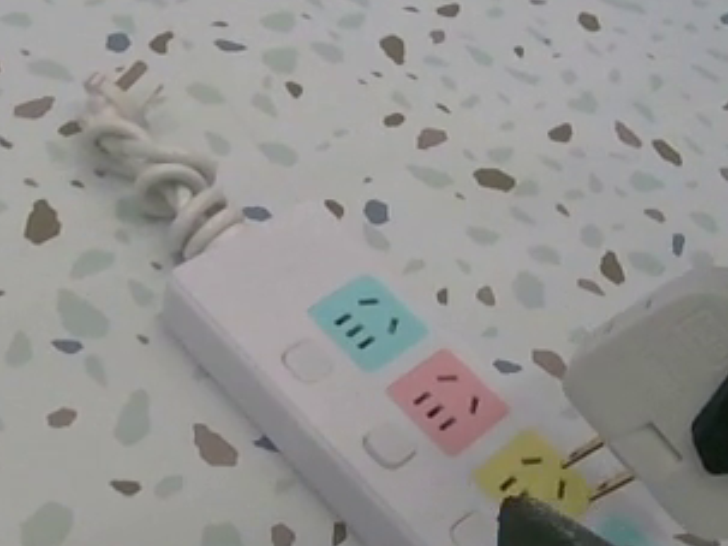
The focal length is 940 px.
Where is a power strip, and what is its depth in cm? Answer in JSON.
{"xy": [373, 402], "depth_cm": 32.7}
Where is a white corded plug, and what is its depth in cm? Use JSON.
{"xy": [176, 191], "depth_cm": 37.8}
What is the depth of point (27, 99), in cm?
42.7
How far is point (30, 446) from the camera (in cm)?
32.6
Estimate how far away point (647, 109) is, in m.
0.520
